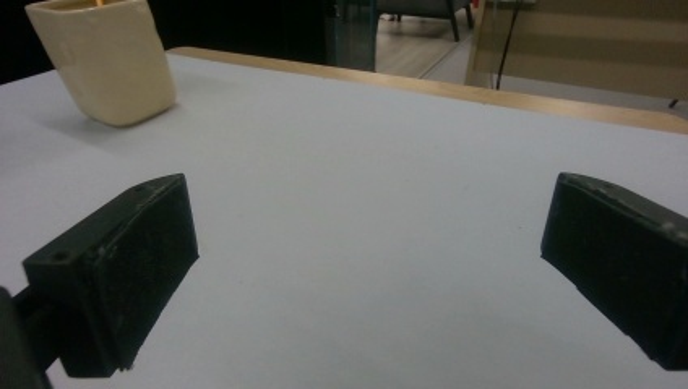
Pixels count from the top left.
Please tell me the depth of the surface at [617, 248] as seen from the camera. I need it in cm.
Around 7.2 cm.
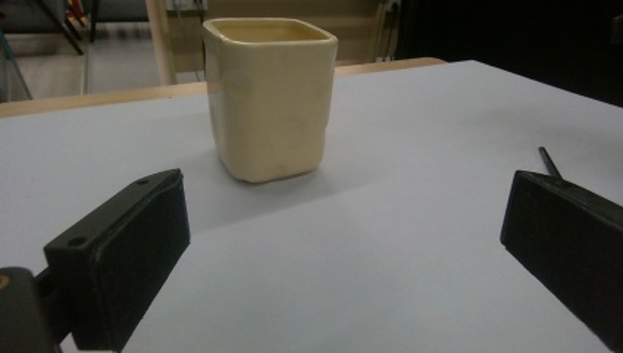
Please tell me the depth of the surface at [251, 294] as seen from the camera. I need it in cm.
Around 18.3 cm.
